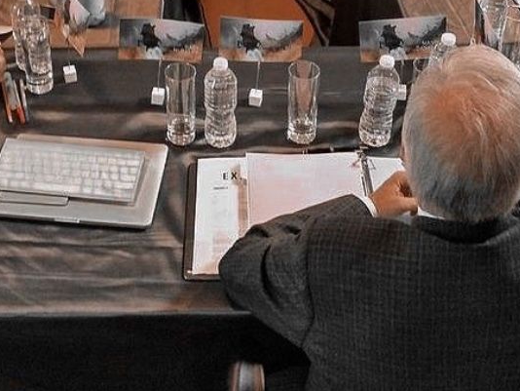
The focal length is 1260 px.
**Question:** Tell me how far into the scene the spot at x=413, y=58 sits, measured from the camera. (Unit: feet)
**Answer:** 8.8ft, roughly.

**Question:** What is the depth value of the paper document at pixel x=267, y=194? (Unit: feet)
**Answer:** I'd say 7.8ft.

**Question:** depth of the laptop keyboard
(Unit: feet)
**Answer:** 8.0ft.

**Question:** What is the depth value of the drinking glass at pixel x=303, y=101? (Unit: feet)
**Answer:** 8.3ft or so.

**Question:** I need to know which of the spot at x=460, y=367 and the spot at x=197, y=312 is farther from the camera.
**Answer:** The spot at x=197, y=312.

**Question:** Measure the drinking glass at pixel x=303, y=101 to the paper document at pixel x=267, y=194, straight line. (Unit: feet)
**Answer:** Estimated: 0.8ft.

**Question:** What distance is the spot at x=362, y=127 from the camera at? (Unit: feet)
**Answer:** The depth is 8.3ft.

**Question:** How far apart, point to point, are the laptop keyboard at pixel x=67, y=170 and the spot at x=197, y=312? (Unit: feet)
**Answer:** Looks like 1.3ft.

